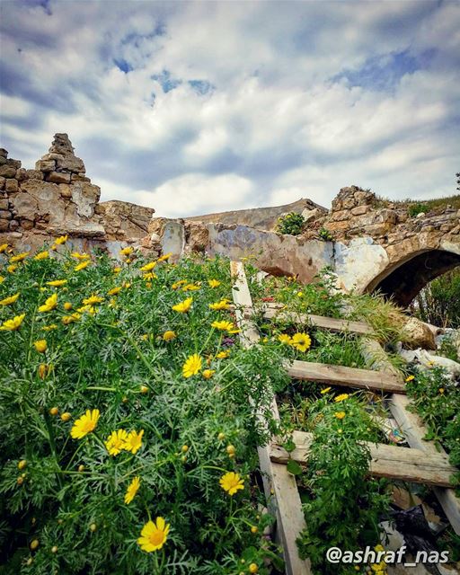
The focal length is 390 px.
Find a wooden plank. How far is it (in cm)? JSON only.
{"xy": [383, 462], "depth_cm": 98.4}
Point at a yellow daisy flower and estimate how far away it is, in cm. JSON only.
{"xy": [154, 535], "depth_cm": 53.7}
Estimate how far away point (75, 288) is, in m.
0.935
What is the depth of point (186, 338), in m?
0.848
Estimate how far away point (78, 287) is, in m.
0.946
